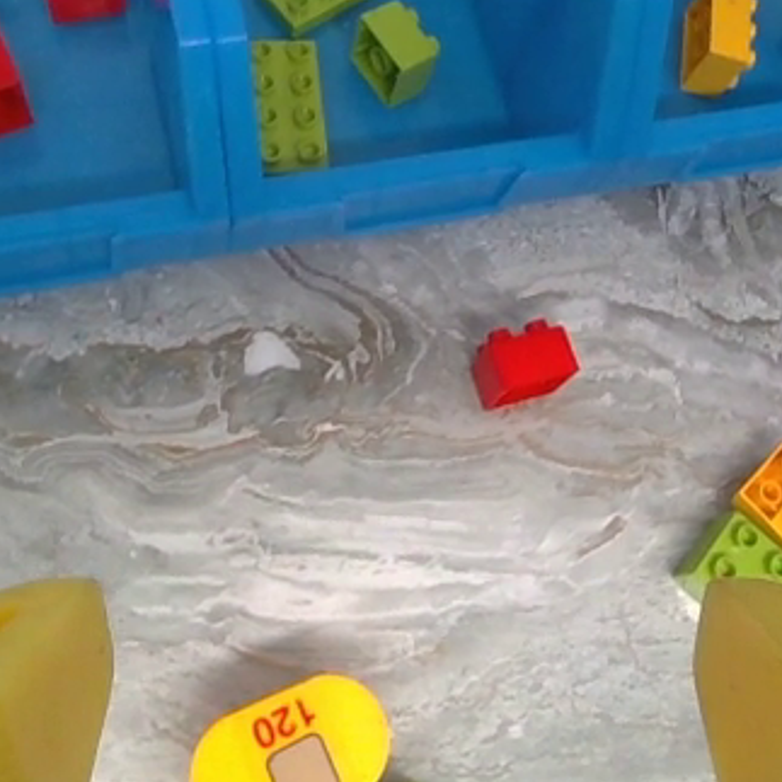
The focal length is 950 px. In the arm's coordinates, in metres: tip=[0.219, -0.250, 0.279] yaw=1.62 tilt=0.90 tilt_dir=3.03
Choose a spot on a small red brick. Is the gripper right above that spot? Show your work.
Small red brick: at (524, 364)
Going straight down, the gripper lands at: (253, 696)
Gap right in the picture ~ 0.093 m
Gap up in the picture ~ 0.116 m
Picture right, in the arm's axes = (cos(yaw), sin(yaw)) = (cos(1.62), sin(1.62)) = (-0.049, 0.999)
Picture up, in the arm's axes = (-sin(yaw), cos(yaw)) = (-0.999, -0.049)
Move = gap right * picture right + gap up * picture up = 0.093 * (-0.049, 0.999) + 0.116 * (-0.999, -0.049) = (-0.120, 0.087) m
Goal = tip + move = (0.219, -0.250) + (-0.120, 0.087) = (0.099, -0.163) m
Length of the move = sqrt((-0.120)**2 + 0.087**2) = 0.148 m
Lined up (within 0.02 m)? 0.148 >= 0.02, so no
